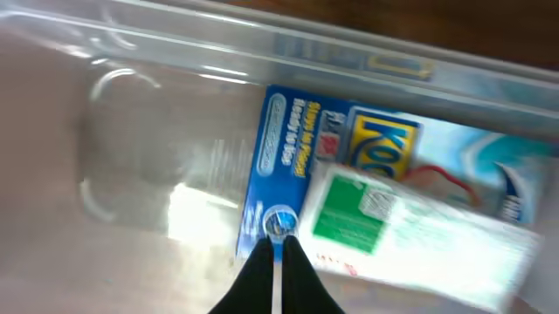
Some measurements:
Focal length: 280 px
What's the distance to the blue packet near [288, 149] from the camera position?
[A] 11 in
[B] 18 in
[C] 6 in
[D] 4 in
C

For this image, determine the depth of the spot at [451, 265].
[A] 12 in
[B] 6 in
B

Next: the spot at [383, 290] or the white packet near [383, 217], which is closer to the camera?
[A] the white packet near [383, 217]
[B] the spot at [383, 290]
A

